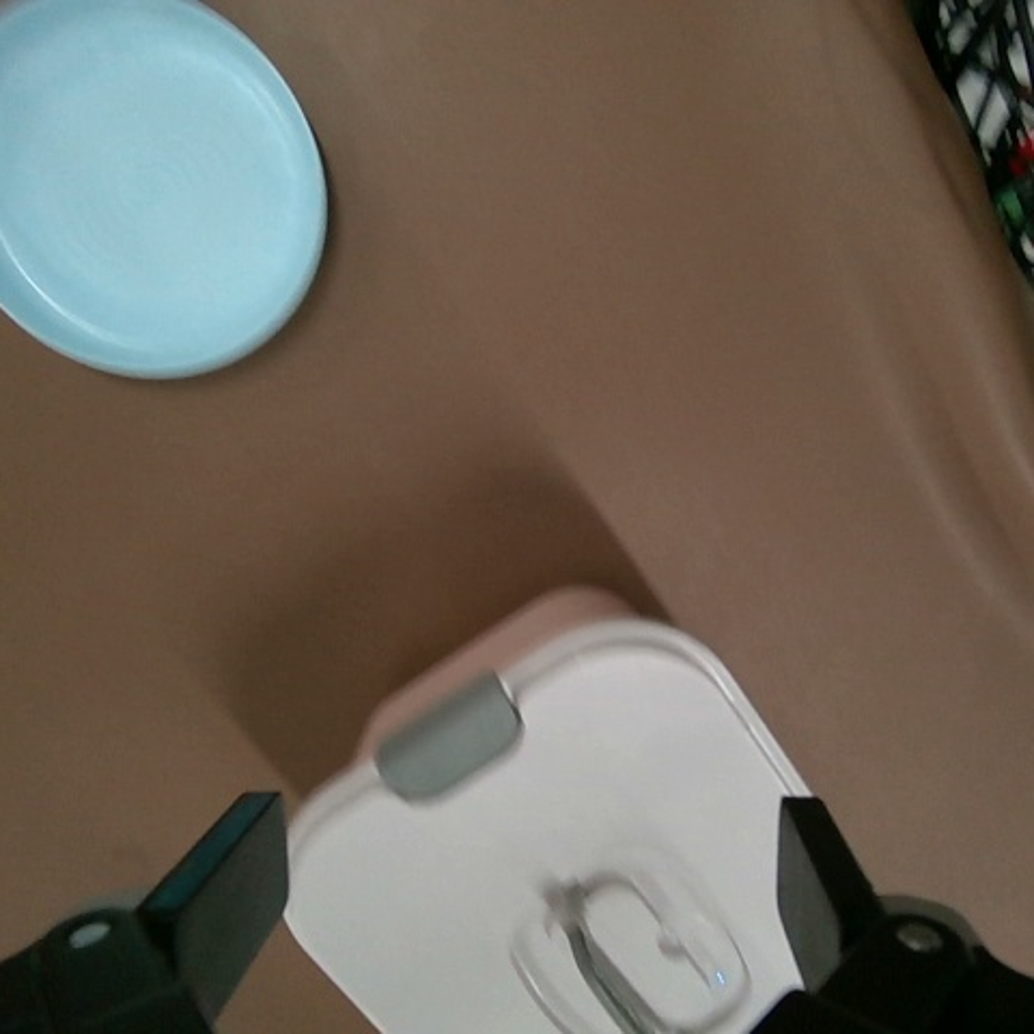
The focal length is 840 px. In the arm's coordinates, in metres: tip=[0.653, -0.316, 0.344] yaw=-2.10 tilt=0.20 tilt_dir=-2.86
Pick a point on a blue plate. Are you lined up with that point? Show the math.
Blue plate: pixel (126, 182)
Spot straight below the gripper: (479, 502)
Offset right in the picture: about -0.173 m
Offset up in the picture: about 0.178 m
Picture right, in the arm's axes = (cos(yaw), sin(yaw)) = (cos(-2.10), sin(-2.10)) = (-0.505, -0.863)
Picture up, in the arm's axes = (-sin(yaw), cos(yaw)) = (0.863, -0.505)
Move = offset right * picture right + offset up * picture up = -0.173 * (-0.505, -0.863) + 0.178 * (0.863, -0.505) = (0.241, 0.059) m
Target = tip + move = (0.653, -0.316) + (0.241, 0.059) = (0.894, -0.257) m
Length of the move = sqrt(0.241^2 + 0.059^2) = 0.248 m
Lined up (within 0.02 m)? 0.248 >= 0.02, so no
